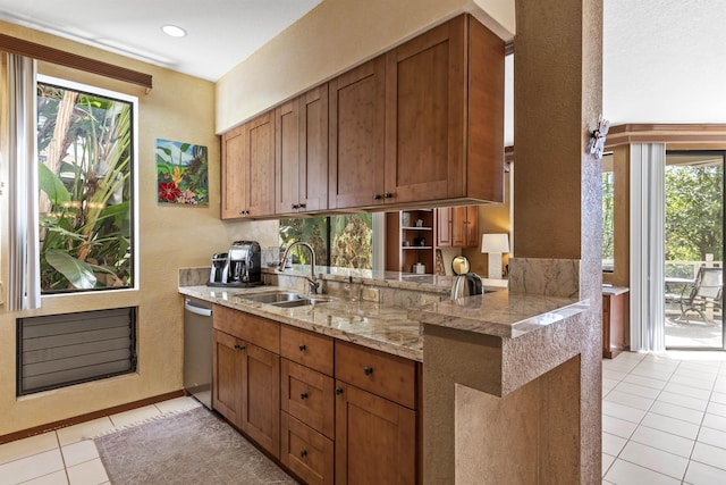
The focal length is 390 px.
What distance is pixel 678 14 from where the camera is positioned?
2.43 metres

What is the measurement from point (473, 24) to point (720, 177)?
4.84 meters

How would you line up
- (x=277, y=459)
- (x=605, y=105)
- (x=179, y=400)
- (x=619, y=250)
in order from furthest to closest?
(x=619, y=250) → (x=605, y=105) → (x=179, y=400) → (x=277, y=459)

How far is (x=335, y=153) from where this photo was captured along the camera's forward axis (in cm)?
236

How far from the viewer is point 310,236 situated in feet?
16.2

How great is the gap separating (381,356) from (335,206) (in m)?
1.06

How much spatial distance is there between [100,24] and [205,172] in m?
1.26

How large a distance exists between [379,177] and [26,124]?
2349mm

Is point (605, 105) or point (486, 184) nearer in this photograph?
point (486, 184)

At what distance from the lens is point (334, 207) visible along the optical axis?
2.38 m

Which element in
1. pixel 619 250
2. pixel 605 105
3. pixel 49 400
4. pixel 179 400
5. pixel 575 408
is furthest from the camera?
pixel 619 250

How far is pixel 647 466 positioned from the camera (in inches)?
92.6

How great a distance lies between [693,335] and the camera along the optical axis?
4.83m

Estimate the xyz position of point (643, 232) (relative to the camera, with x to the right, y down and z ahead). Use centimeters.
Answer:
(330, -12, 462)

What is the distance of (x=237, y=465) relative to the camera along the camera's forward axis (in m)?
2.28

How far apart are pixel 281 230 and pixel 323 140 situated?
2347mm

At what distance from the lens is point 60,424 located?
2.77 meters

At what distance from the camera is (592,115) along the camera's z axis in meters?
1.61

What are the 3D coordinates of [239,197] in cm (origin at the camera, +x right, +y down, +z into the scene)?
(-104, -38, 332)

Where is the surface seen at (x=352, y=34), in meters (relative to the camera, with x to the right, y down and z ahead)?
(-0.06, -1.16, 2.20)

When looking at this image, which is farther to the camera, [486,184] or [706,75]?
[706,75]

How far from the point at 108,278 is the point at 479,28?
311 centimetres

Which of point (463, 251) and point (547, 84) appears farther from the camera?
point (463, 251)
